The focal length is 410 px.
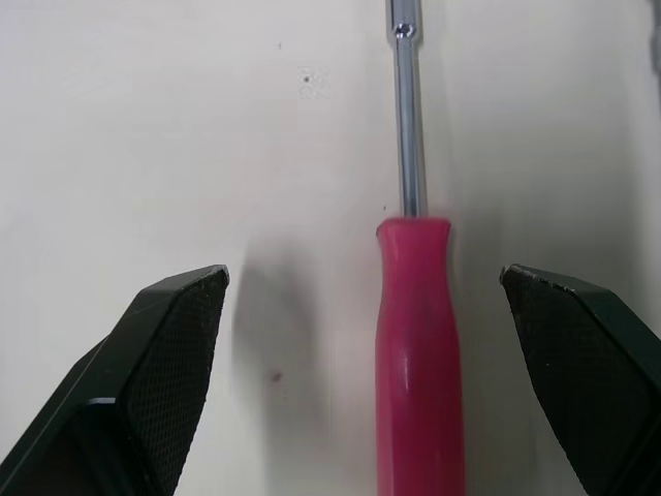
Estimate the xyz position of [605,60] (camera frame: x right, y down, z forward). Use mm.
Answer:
(77, -52, 114)

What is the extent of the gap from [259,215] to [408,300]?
0.151 ft

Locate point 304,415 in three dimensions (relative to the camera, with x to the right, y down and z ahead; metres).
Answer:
(-0.007, 0.044, 0.104)

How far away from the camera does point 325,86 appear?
115 millimetres

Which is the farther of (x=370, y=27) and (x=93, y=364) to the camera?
(x=370, y=27)

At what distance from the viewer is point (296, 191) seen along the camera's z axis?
0.112 meters

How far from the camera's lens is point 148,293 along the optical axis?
7.3 cm

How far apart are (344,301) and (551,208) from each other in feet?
0.198

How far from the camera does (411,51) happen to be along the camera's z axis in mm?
114

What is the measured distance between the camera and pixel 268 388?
105 millimetres

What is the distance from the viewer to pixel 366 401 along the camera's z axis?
0.104 m

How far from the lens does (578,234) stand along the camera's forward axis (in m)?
0.107

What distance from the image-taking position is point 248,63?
0.118m

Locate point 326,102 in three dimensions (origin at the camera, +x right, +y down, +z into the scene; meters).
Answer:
(-0.001, -0.040, 0.114)

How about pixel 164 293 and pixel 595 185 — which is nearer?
pixel 164 293

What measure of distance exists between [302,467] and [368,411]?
0.021 m

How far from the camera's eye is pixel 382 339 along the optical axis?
97 millimetres

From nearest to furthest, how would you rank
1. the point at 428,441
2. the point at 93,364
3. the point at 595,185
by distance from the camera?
1. the point at 93,364
2. the point at 428,441
3. the point at 595,185

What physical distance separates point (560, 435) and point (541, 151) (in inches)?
2.83

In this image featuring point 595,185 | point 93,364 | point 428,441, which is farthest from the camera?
point 595,185

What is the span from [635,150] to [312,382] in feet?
0.352

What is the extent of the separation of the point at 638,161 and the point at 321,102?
0.088m
